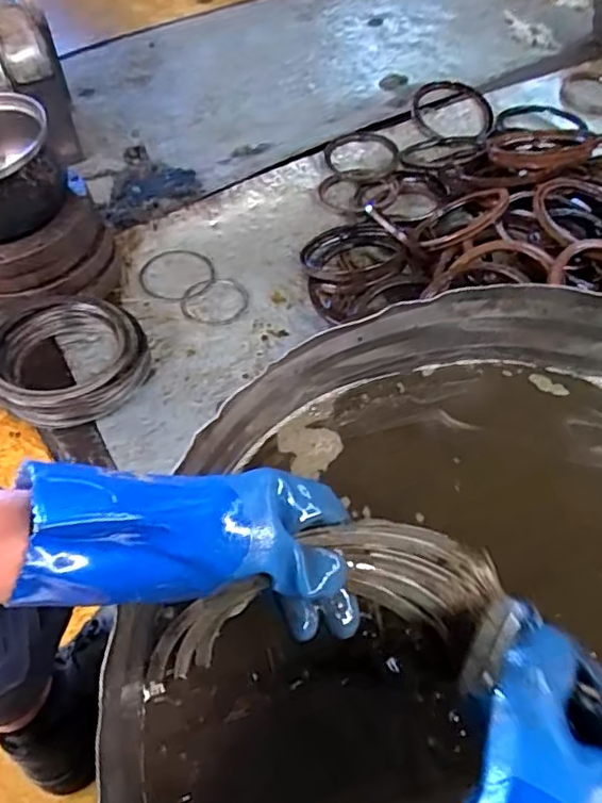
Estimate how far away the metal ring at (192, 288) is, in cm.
111.1
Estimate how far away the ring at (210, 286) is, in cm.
107.6
